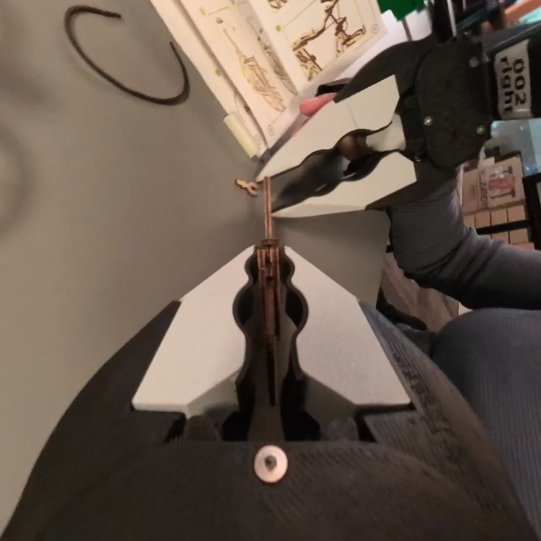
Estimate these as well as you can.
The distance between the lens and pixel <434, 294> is 280.3 centimetres.
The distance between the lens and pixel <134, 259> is 12.7 centimetres.
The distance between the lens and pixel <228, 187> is 17.2 centimetres.
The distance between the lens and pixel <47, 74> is 11.3 centimetres.
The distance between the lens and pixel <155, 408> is 6.2 centimetres.
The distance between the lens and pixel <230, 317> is 8.8 centimetres.
